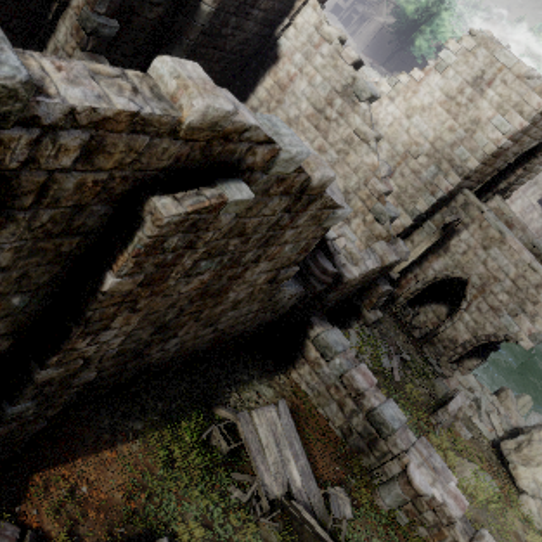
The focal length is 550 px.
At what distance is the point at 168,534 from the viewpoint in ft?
34.9

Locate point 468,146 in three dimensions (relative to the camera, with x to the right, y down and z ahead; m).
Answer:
(7.36, -4.93, 22.20)

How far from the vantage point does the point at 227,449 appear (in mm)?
12247

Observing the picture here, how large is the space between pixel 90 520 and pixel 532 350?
3756 centimetres

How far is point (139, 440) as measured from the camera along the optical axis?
1155cm

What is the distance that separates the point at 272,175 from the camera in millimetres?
7285

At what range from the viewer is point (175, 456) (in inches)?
461

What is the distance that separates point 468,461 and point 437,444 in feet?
3.15

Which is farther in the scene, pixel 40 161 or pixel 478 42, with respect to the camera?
pixel 478 42

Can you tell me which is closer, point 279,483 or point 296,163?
point 296,163

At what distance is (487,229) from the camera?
23.1 metres

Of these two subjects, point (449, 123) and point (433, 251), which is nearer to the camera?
point (449, 123)

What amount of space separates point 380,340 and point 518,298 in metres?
5.98

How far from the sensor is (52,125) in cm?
389

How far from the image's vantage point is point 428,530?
1498 centimetres

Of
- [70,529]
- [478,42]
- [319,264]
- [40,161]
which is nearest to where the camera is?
[40,161]

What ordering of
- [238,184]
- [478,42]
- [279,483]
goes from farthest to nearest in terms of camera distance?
[478,42]
[279,483]
[238,184]

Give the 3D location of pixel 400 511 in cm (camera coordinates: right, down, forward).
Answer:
(298, 572, 1498)

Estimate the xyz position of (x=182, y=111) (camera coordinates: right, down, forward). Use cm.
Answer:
(-82, -147, 486)

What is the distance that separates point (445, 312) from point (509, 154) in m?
7.98

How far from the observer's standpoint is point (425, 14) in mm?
80105

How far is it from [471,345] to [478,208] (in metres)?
5.36

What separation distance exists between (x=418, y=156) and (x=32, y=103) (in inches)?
846
